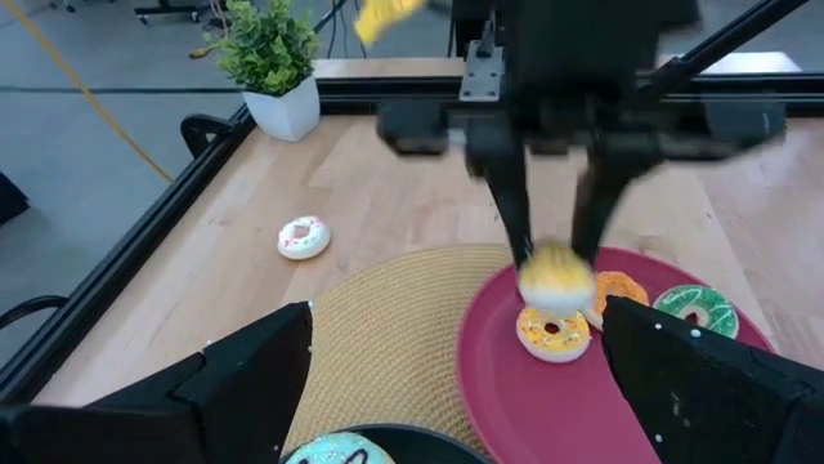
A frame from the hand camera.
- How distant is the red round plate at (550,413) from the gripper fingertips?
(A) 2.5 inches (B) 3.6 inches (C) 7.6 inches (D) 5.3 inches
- C
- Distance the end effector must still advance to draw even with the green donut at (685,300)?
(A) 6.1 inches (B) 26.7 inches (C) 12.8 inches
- A
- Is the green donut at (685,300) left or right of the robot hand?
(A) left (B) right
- B
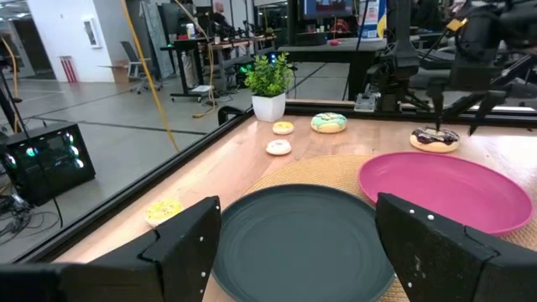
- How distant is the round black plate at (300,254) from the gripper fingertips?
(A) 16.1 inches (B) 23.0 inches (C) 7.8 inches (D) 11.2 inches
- C
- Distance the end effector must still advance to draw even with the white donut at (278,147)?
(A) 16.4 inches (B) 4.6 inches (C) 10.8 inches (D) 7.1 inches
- A
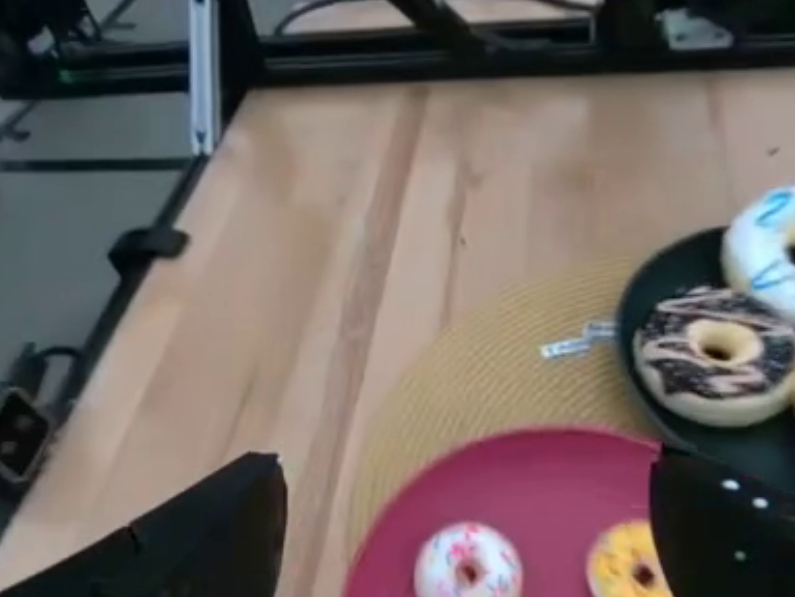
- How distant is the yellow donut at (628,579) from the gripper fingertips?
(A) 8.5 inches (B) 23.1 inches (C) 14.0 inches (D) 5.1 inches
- A
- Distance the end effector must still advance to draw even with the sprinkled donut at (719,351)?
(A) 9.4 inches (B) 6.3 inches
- A
